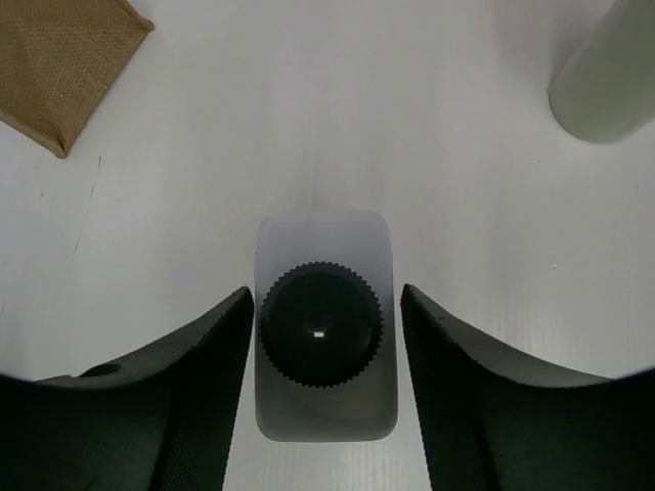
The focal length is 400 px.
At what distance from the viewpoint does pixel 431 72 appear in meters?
0.32

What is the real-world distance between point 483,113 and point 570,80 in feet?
0.20

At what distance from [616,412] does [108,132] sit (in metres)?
0.39

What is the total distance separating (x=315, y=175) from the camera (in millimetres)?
313

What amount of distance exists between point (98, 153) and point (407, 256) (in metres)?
0.27

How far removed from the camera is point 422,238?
0.29m

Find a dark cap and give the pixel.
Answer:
(322, 325)

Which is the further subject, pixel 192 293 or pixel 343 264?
pixel 192 293

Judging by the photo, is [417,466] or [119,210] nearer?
[417,466]

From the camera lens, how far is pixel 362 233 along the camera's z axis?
15.0cm

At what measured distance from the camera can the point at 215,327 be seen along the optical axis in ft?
0.34

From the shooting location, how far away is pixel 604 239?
280 millimetres

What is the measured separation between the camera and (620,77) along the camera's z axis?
8.74 inches

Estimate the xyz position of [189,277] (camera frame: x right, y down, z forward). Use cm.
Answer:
(-11.0, 2.3, 31.1)

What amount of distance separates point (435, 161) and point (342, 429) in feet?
0.73

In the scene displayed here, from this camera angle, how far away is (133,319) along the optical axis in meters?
0.31

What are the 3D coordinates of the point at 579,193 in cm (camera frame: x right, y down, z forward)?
(18.0, -4.0, 28.8)

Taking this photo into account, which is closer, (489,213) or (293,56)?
(489,213)

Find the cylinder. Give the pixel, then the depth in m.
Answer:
(609, 82), 0.231 m
